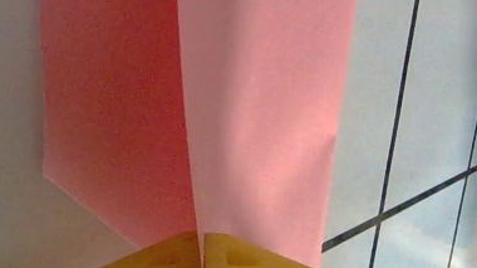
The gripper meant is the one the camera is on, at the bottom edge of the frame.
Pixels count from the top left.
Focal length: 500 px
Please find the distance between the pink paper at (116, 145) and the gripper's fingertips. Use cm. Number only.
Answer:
2.7
